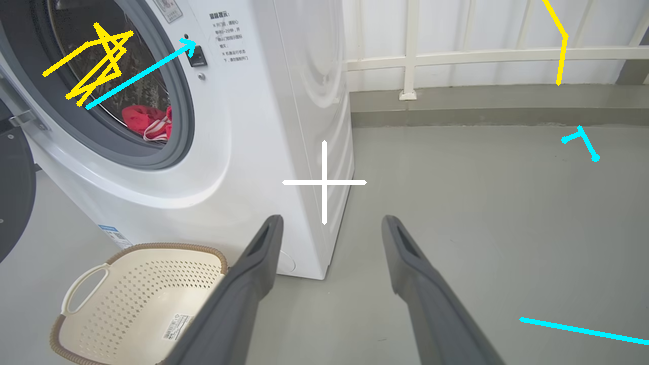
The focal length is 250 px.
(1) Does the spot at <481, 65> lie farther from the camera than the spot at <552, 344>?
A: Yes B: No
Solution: A: Yes
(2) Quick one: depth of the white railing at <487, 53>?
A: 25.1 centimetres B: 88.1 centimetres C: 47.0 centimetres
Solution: B: 88.1 centimetres
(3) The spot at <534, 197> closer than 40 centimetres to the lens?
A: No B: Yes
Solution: A: No
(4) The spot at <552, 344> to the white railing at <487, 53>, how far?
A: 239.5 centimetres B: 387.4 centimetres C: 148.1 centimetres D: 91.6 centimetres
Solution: D: 91.6 centimetres
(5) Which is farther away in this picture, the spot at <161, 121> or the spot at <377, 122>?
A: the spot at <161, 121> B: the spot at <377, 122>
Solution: B: the spot at <377, 122>
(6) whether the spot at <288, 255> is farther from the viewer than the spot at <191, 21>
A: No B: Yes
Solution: B: Yes
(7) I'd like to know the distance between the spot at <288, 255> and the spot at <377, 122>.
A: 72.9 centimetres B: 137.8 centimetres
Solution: A: 72.9 centimetres
